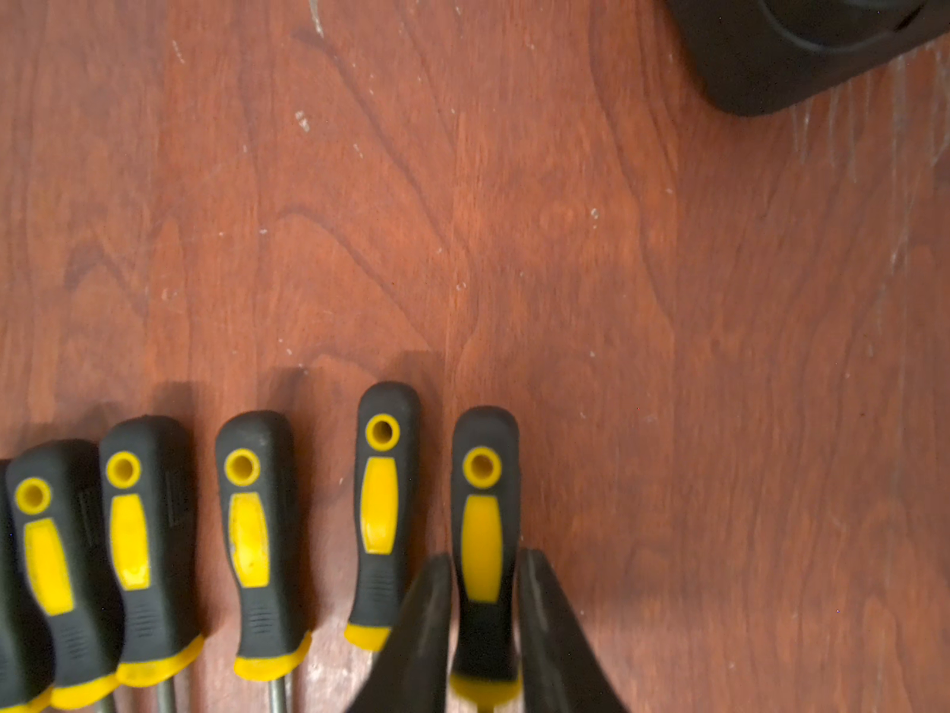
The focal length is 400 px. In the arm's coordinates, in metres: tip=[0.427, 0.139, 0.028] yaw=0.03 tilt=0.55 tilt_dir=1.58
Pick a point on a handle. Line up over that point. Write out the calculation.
Handle: at (484, 536)
Spot straight below the gripper: (496, 581)
Gap right in the picture: about -0.003 m
Gap up in the picture: about 0.012 m
Picture right, in the arm's axes = (cos(yaw), sin(yaw)) = (cos(0.03), sin(0.03)) = (1.000, 0.030)
Picture up, in the arm's axes = (-sin(yaw), cos(yaw)) = (-0.030, 1.000)
Move = gap right * picture right + gap up * picture up = -0.003 * (1.000, 0.030) + 0.012 * (-0.030, 1.000) = (-0.003, 0.012) m
New position = tip + move = (0.427, 0.139) + (-0.003, 0.012) = (0.424, 0.151) m
Distance to move = sqrt((-0.003)^2 + 0.012^2) = 0.012 m
Lined up already (within 0.02 m)? 0.012 < 0.02, so yes
